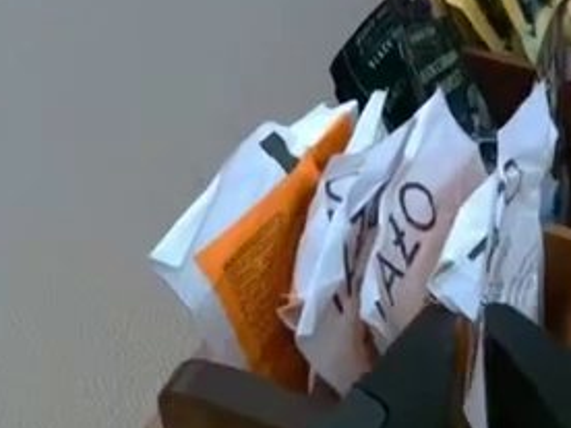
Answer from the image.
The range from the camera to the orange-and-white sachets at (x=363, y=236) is 0.12 m.
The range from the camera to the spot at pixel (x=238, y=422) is 0.10 m.
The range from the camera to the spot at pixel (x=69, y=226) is 0.23 m.
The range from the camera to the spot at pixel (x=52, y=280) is 0.21 m.
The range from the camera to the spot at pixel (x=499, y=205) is 0.12 m.
